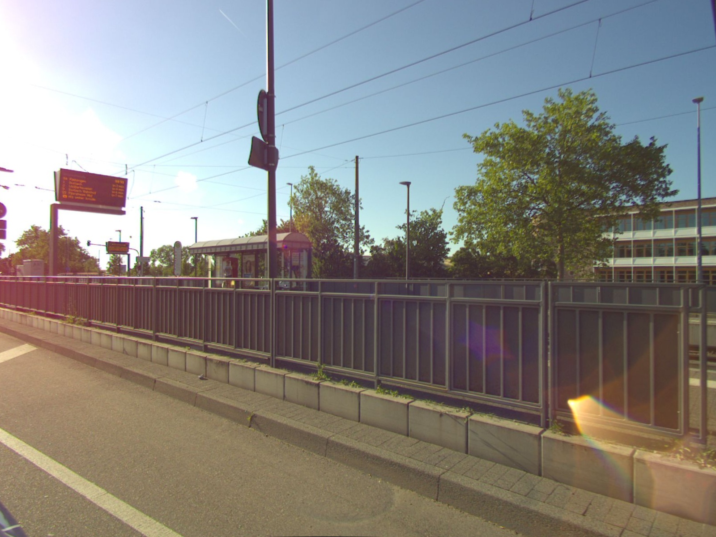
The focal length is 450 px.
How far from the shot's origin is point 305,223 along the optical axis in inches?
1531

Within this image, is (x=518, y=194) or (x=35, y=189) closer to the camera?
(x=35, y=189)

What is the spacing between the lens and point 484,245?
32.9 metres

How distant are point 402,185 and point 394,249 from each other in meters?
27.6

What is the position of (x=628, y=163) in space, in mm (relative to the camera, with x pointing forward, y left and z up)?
(23923, -13883, 5270)

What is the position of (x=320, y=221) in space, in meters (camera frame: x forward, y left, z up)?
(42.32, 3.58, 4.37)

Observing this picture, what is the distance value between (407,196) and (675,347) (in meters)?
15.2

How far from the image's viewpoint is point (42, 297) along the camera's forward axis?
10.4m

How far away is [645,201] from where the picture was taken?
87.3 ft

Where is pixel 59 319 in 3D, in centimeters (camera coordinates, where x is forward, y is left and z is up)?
(1004, 700, -117)

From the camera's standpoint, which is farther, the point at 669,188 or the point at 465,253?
the point at 465,253

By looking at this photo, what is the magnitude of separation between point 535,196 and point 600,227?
3778 mm

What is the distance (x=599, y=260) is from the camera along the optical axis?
27.5 metres

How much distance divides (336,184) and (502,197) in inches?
740

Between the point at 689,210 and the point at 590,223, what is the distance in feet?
184

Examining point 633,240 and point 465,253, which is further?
point 633,240

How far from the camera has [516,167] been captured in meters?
25.2

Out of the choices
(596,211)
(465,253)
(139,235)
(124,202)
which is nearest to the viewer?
(124,202)

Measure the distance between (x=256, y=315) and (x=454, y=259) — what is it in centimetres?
3595

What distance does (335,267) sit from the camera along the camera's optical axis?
131 feet

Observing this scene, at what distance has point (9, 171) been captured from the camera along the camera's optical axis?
581 inches

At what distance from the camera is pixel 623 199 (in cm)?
2772

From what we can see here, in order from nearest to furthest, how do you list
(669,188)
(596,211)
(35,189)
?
(35,189) → (669,188) → (596,211)
